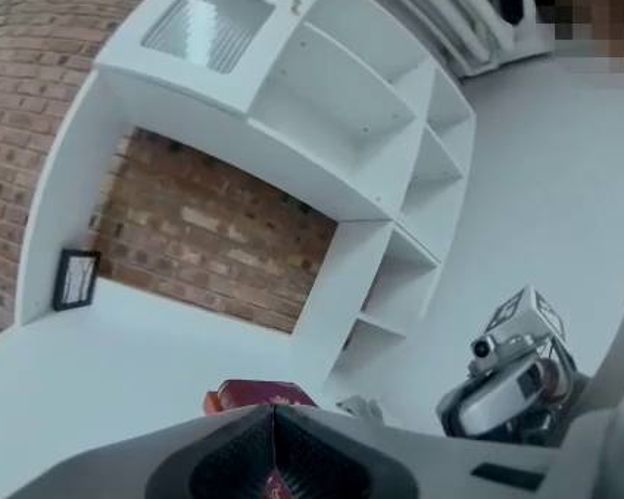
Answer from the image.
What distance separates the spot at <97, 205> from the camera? Roughly 48 cm.
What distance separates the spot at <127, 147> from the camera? Roughly 51 cm.
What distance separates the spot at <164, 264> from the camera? Roughly 58 cm.
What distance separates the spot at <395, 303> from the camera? Roughly 78 cm.
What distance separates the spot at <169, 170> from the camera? Roughly 58 cm.
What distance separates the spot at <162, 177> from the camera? Roughly 57 cm.
